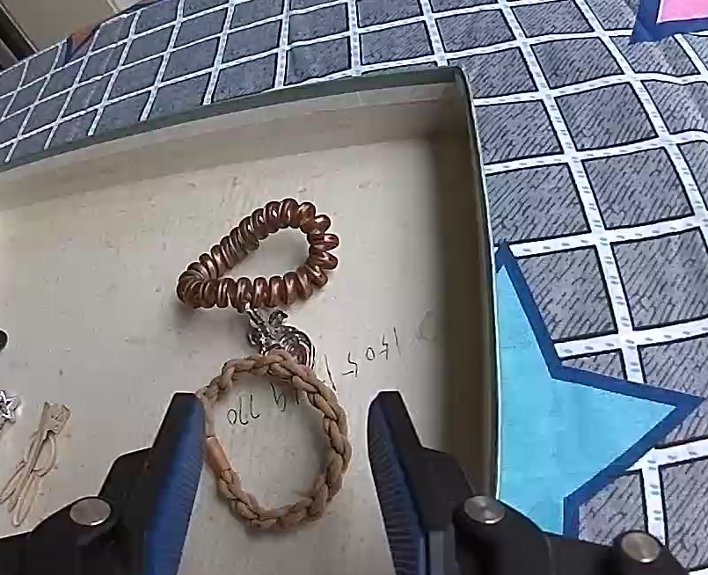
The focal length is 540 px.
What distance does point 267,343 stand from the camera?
183mm

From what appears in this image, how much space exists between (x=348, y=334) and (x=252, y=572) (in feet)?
0.278

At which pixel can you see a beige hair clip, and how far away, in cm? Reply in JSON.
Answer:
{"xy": [32, 454], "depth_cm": 18.6}

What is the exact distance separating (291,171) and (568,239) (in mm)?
119

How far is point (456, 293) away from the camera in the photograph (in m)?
0.181

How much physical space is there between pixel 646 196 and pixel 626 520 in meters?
0.115

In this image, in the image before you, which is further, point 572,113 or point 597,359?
point 572,113

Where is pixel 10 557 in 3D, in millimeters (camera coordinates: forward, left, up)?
(62, 50, -42)

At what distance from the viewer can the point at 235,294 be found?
183 mm

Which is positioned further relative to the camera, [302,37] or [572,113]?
[302,37]

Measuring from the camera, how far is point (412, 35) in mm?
265

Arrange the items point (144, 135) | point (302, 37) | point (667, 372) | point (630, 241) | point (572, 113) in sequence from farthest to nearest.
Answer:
point (302, 37) → point (144, 135) → point (572, 113) → point (630, 241) → point (667, 372)

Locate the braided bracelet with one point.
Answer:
(281,447)

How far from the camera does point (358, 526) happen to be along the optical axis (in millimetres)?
150

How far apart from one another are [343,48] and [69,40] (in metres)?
0.280

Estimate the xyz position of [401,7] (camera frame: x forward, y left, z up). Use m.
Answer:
(0.281, -0.031, 0.160)

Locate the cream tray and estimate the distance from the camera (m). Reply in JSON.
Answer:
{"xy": [87, 236], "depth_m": 0.246}

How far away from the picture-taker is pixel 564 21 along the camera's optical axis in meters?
0.242

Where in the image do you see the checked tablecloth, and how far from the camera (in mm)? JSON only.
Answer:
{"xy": [692, 200], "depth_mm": 174}

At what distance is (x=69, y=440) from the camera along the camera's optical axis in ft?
0.617

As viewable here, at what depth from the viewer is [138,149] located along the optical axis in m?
0.238
